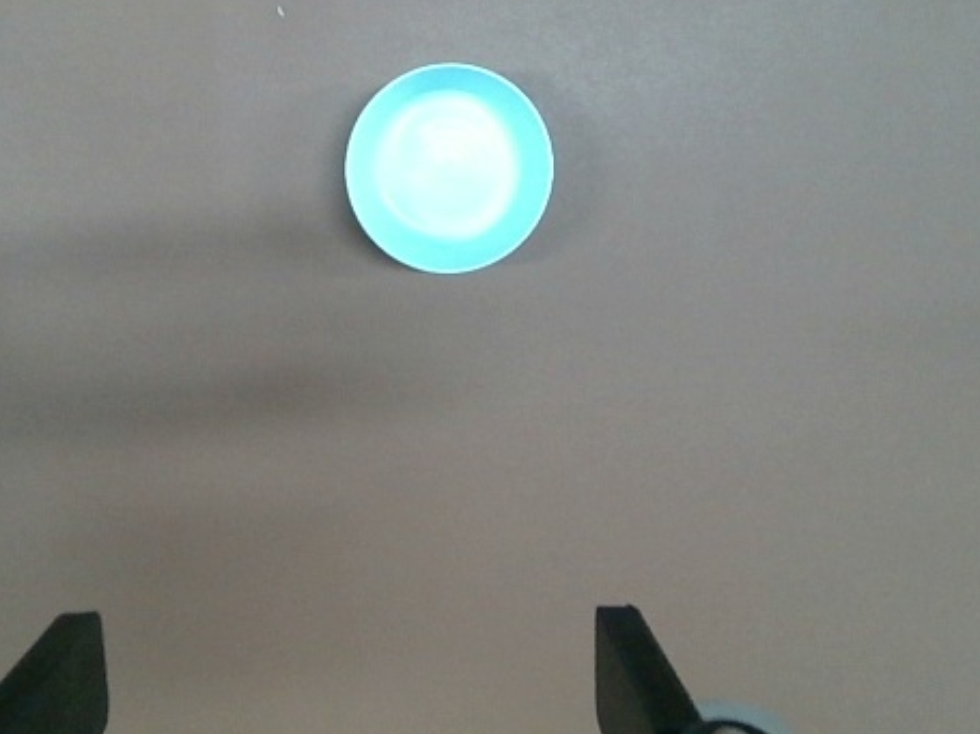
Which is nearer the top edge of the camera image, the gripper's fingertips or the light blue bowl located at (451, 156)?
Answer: The light blue bowl located at (451, 156).
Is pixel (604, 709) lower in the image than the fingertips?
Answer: Yes.
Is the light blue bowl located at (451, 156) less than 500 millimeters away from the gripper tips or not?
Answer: Yes.
